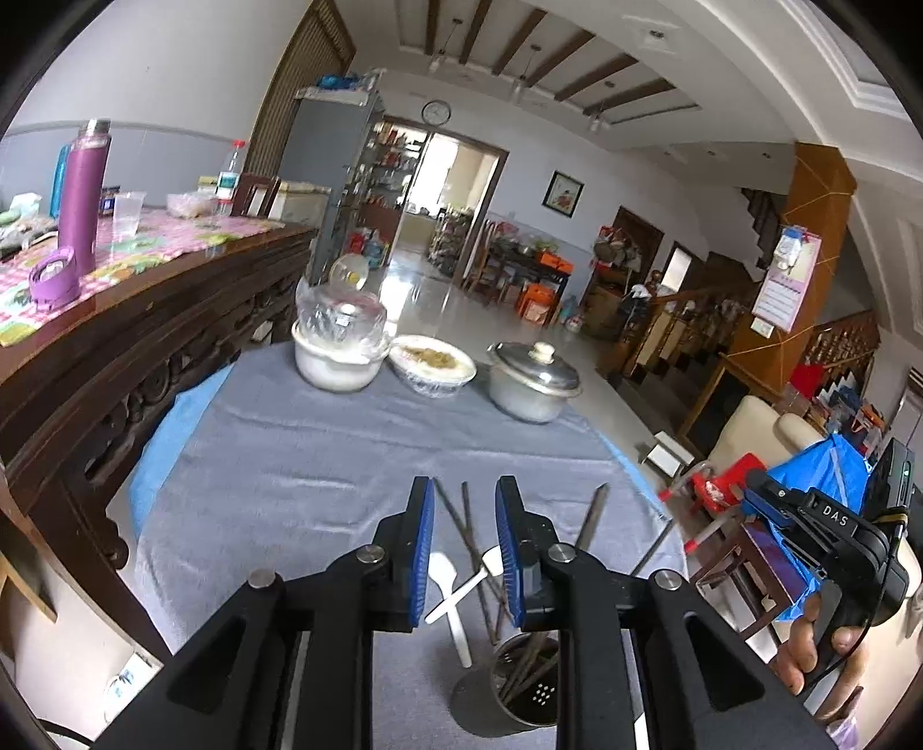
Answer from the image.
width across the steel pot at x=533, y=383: 0.191 meters
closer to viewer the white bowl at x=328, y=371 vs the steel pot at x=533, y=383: the white bowl
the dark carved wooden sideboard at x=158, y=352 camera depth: 0.328 meters
